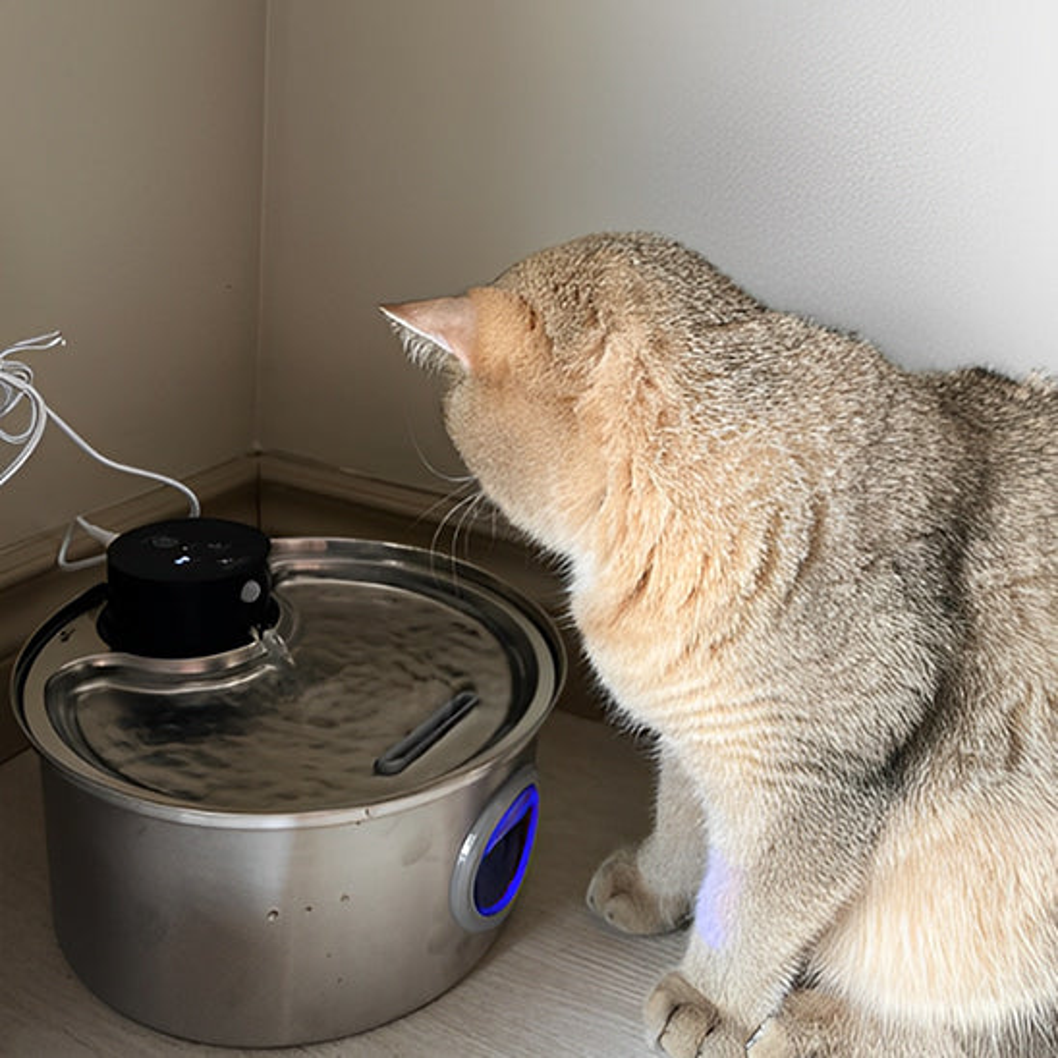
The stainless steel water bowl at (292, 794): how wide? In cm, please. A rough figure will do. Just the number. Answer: 20
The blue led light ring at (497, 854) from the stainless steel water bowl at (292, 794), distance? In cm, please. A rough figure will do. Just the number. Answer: 9
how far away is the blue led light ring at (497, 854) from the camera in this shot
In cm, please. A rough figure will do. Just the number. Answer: 74
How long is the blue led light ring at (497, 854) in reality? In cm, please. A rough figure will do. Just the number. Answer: 6
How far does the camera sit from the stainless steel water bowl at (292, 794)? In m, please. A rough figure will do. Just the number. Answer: 0.69
